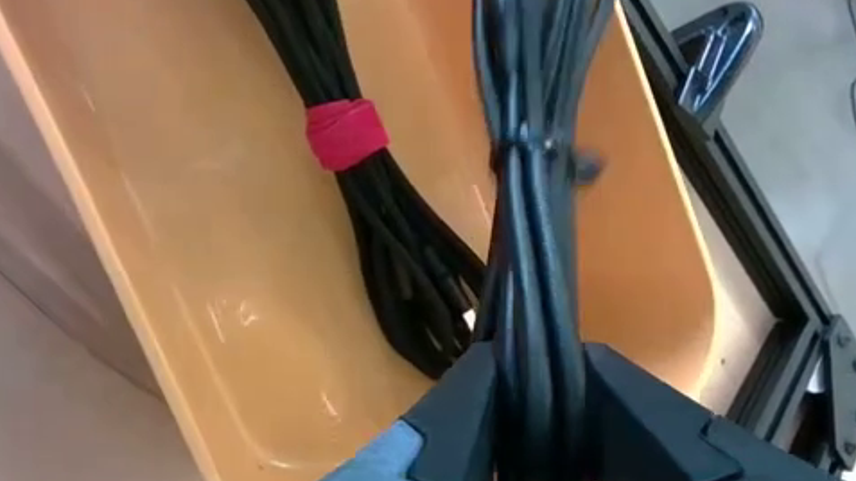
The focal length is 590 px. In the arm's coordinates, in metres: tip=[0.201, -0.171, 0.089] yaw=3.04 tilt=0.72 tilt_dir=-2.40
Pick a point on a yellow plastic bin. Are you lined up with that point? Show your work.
Yellow plastic bin: pixel (130, 36)
Spot straight below the gripper: (376, 371)
Gap right in the image: about -0.079 m
Gap up in the image: about 0.095 m
Image right, in the arm's axes = (cos(yaw), sin(yaw)) = (cos(3.04), sin(3.04)) = (-0.995, 0.101)
Image up, in the arm's axes = (-sin(yaw), cos(yaw)) = (-0.101, -0.995)
Move = gap right * image right + gap up * image up = -0.079 * (-0.995, 0.101) + 0.095 * (-0.101, -0.995) = (0.069, -0.103) m
Goal = tip + move = (0.201, -0.171) + (0.069, -0.103) = (0.270, -0.274) m
Distance to move = sqrt(0.069^2 + (-0.103)^2) = 0.124 m
Lined up (within 0.02 m)? 0.124 >= 0.02, so no
